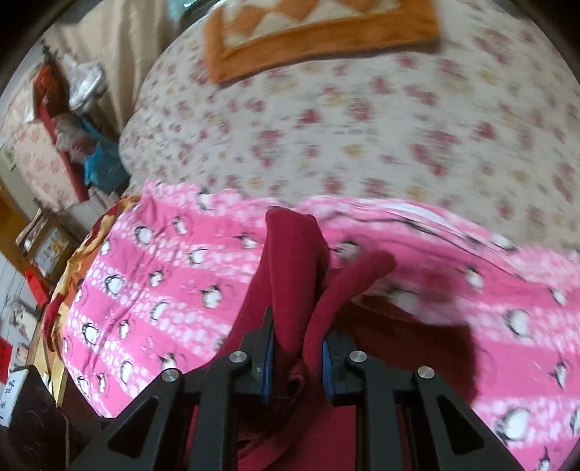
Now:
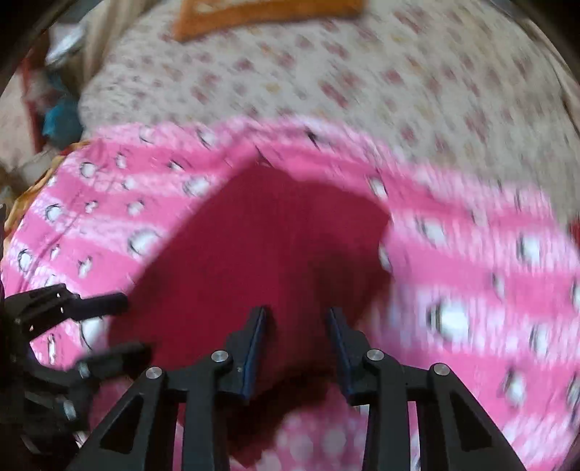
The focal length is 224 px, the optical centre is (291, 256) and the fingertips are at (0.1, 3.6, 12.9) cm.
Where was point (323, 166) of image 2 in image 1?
[421, 257]
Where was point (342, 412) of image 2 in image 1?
out of view
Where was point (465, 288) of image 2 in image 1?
[533, 381]
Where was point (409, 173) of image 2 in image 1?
[505, 257]
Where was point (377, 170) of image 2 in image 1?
[477, 259]
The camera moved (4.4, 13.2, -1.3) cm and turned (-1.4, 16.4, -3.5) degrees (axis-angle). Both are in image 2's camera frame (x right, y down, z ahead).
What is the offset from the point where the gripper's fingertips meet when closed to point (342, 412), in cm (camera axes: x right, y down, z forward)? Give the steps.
Match in image 1: out of view, so can't triangulate
Depth by eye ~ 13.2 cm
Right of the camera ~ 3.7 cm
Down from the camera ~ 11.4 cm
From the fingertips = (right, down, depth) - fingertips = (3.7, 11.4, 13.2) - (0.1, 3.6, 12.9) = (3.6, 7.8, 0.3) cm
Would closing now pinch that exact spot? no
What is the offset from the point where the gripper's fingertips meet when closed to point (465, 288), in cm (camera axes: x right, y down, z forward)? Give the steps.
Match in image 1: (533, 381)
Lens distortion: too large to triangulate
Depth by eye ~ 19.5 cm
Right of the camera ~ 19.6 cm
Down from the camera ~ 3.5 cm
From the fingertips = (right, down, depth) - fingertips = (19.6, 3.5, 19.5) - (0.1, 3.6, 12.9) = (19.5, -0.1, 6.6) cm
Would closing now pinch that exact spot? no
